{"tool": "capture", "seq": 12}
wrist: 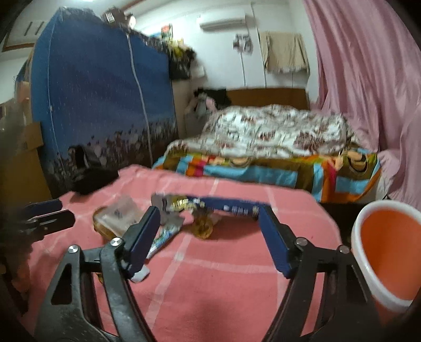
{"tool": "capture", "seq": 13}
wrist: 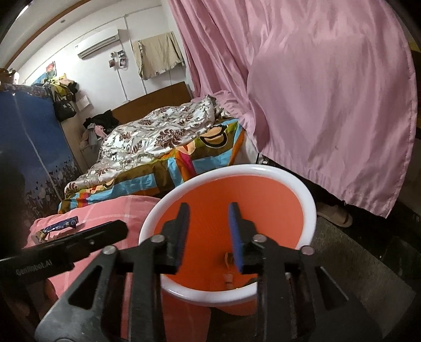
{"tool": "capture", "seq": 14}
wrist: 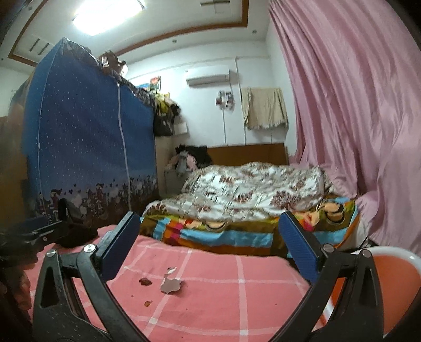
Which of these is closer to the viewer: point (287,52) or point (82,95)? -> It's point (82,95).
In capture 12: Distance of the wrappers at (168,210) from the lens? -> Maybe 0.19 m.
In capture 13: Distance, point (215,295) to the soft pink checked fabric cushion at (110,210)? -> 0.28 m or so.
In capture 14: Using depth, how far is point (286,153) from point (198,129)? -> Best guess: 1.51 m.
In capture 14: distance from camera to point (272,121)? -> I'd say 2.38 m.
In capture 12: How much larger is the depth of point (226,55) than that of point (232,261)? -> That's about 1.99 m.
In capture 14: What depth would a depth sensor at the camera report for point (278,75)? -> Approximately 2.26 m.
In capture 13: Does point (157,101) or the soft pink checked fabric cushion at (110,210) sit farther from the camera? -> I'd go with point (157,101).
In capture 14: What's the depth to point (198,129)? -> About 2.68 m.
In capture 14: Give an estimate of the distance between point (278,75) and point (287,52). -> Somewhere around 0.90 m.
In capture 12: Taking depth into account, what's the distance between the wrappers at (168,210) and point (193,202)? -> The distance is about 0.04 m.
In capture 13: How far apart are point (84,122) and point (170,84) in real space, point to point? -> Roughly 1.52 m in a straight line.
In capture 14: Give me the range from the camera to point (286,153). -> 2.42 m or so.
